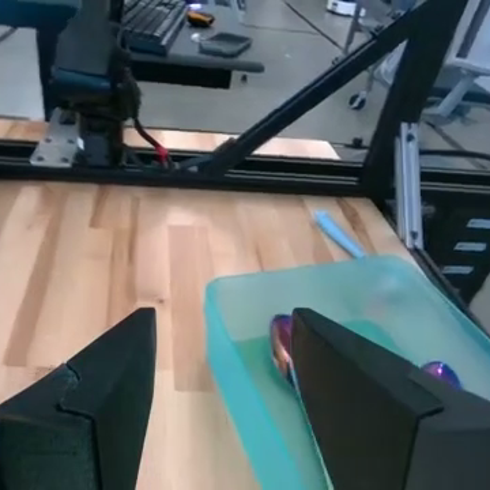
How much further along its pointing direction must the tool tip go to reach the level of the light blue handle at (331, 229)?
Around 39.3 cm forward.
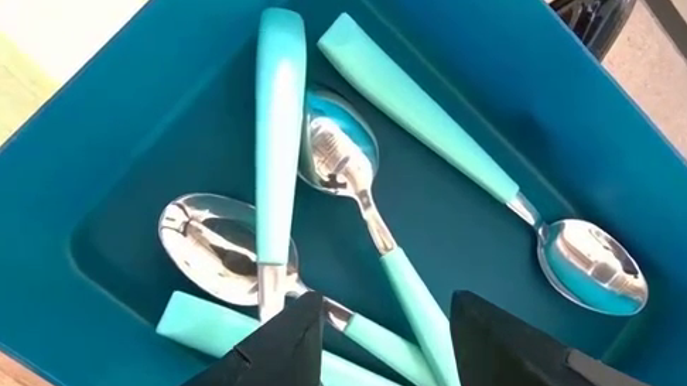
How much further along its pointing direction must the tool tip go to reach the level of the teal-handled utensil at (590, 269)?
Around 10.2 cm forward.
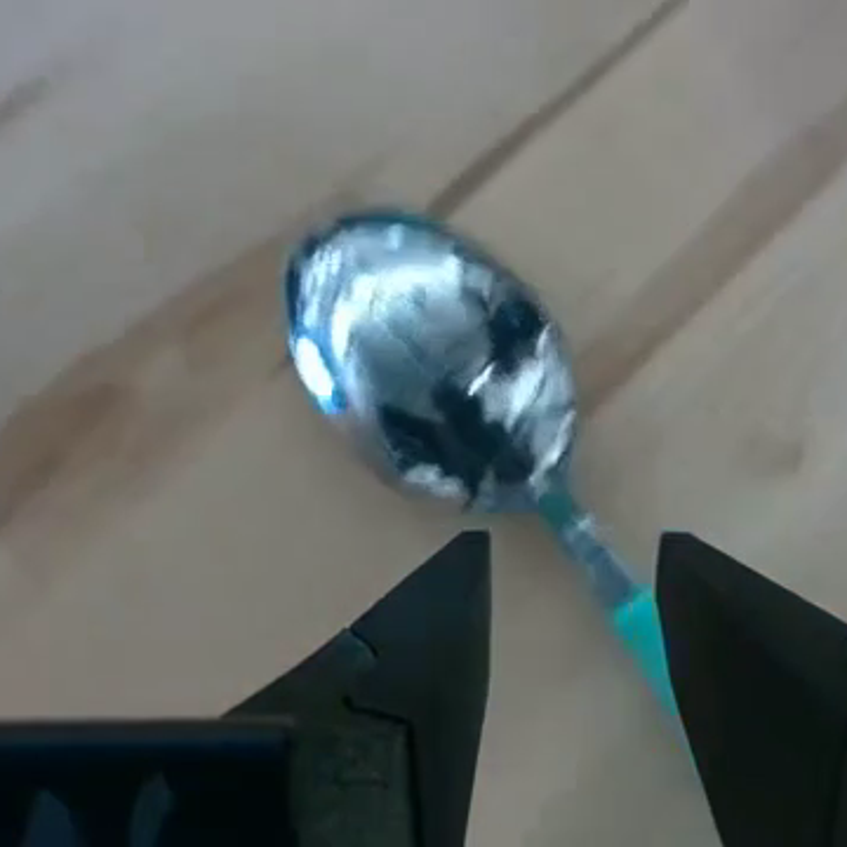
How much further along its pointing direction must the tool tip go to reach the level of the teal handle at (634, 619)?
Around 2.4 cm forward.
